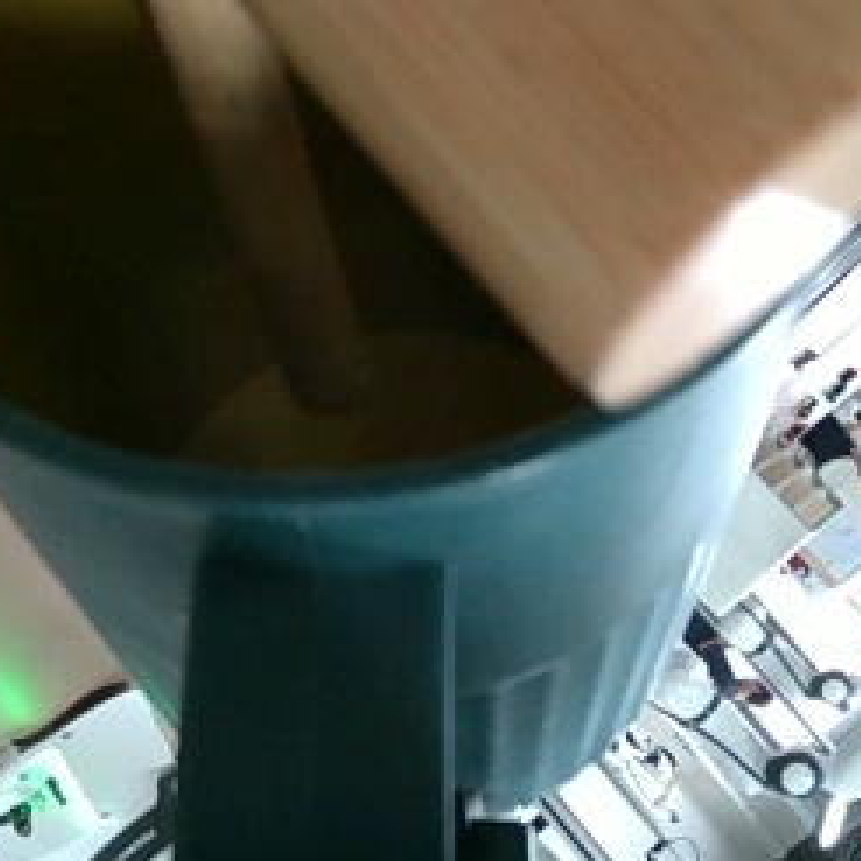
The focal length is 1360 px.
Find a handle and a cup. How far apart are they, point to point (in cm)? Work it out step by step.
Handle: at (313, 719), depth ≈ 9.3 cm
Cup: at (407, 603), depth ≈ 9.5 cm
Difference in the image plane ≈ 1.0 cm
Depth difference = 9.5 - 9.3 = 0.2 cm
Straight-line distance = √(difference in the image plane² + depth difference²) = √(1.0² + 0.2²) = 1.0 cm
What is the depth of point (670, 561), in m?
0.12
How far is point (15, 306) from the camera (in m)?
0.13
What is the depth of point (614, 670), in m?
0.13
